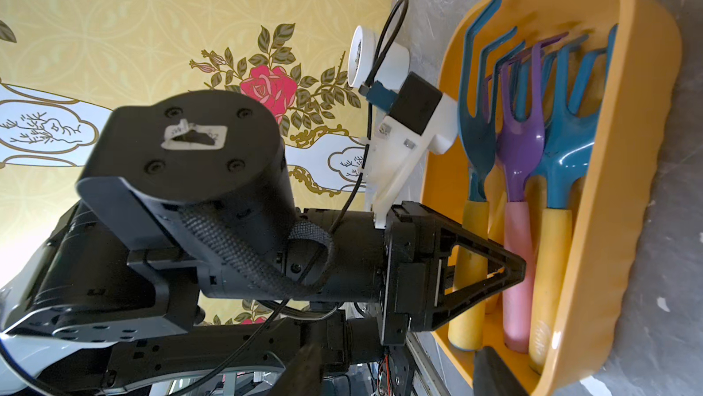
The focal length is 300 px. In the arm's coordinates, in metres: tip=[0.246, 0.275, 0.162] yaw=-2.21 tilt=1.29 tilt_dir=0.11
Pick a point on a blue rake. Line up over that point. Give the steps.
Blue rake: pixel (479, 116)
Spot straight below the gripper: (680, 339)
Offset right in the picture ≈ -0.053 m
Offset up in the picture ≈ 0.133 m
Picture right, in the arm's axes = (cos(yaw), sin(yaw)) = (cos(-2.21), sin(-2.21)) = (-0.597, -0.803)
Picture up, in the arm's axes = (-sin(yaw), cos(yaw)) = (0.803, -0.597)
Move = offset right × picture right + offset up × picture up = -0.053 × (-0.597, -0.803) + 0.133 × (0.803, -0.597) = (0.138, -0.037) m
New position = tip + move = (0.246, 0.275) + (0.138, -0.037) = (0.384, 0.238) m
Distance to move = √(0.138² + (-0.037)²) = 0.143 m
Lined up to begin with (within 0.02 m)? 0.143 ≥ 0.02, so no
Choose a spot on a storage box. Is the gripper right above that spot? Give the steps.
Storage box: pixel (647, 130)
Spot straight below the gripper: (680, 339)
Offset right in the picture ≈ 0.023 m (measured in the arm's xy plane; from this camera angle, the point appears left of the landing spot)
Offset up in the picture ≈ 0.093 m
Picture right, in the arm's axes = (cos(yaw), sin(yaw)) = (cos(-2.21), sin(-2.21)) = (-0.597, -0.803)
Picture up, in the arm's axes = (-sin(yaw), cos(yaw)) = (0.803, -0.597)
Move = offset right × picture right + offset up × picture up = 0.023 × (-0.597, -0.803) + 0.093 × (0.803, -0.597) = (0.061, -0.074) m
New position = tip + move = (0.246, 0.275) + (0.061, -0.074) = (0.307, 0.201) m
Distance to move = √(0.061² + (-0.074)²) = 0.096 m
Lined up (within 0.02 m)? 0.096 ≥ 0.02, so no
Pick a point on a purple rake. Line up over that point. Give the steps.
Purple rake: pixel (520, 144)
Spot straight below the gripper: (680, 339)
Offset right in the picture ≈ -0.046 m
Offset up in the picture ≈ 0.115 m
Picture right, in the arm's axes = (cos(yaw), sin(yaw)) = (cos(-2.21), sin(-2.21)) = (-0.597, -0.803)
Picture up, in the arm's axes = (-sin(yaw), cos(yaw)) = (0.803, -0.597)
Move = offset right × picture right + offset up × picture up = -0.046 × (-0.597, -0.803) + 0.115 × (0.803, -0.597) = (0.120, -0.032) m
New position = tip + move = (0.246, 0.275) + (0.120, -0.032) = (0.366, 0.243) m
Distance to move = √(0.120² + (-0.032)²) = 0.124 m
Lined up to begin with (within 0.02 m)? 0.124 ≥ 0.02, so no
